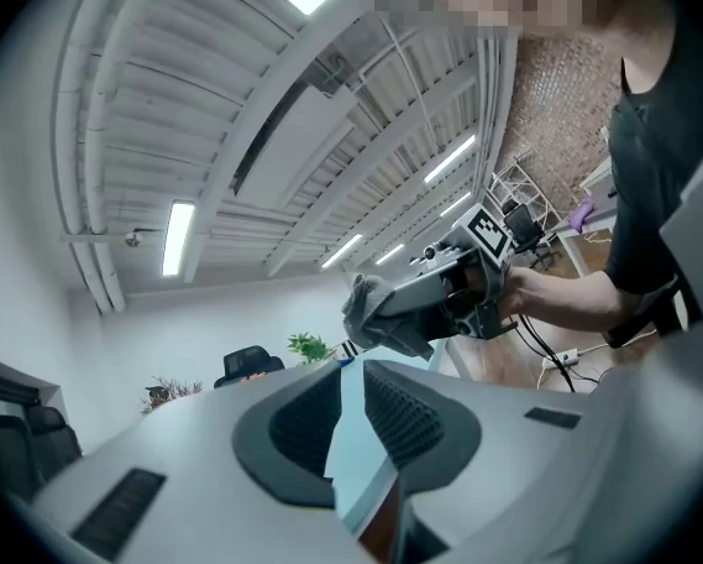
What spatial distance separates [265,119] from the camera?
1.328m

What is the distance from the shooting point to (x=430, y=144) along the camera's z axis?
119.59 inches

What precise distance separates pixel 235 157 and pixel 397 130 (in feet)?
7.382

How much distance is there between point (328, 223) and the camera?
12.861ft

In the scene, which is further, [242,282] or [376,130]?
[242,282]

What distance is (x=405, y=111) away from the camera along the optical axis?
209.9cm

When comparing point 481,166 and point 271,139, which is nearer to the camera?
point 271,139

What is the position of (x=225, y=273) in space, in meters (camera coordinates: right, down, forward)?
(-2.503, -0.124, 3.331)

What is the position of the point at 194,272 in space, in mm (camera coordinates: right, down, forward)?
(-2706, -112, 2695)

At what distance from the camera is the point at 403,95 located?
1865 millimetres

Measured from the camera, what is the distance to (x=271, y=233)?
10.827 ft

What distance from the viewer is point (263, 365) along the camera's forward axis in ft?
4.237

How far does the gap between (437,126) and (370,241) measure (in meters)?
3.469

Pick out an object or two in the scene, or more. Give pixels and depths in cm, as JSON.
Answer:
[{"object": "cloth", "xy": [373, 311], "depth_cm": 17.4}]

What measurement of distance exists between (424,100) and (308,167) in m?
2.033

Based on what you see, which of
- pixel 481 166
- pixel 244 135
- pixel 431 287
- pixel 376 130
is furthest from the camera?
pixel 481 166

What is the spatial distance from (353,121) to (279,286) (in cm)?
347.4

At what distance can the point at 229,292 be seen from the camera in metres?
3.236
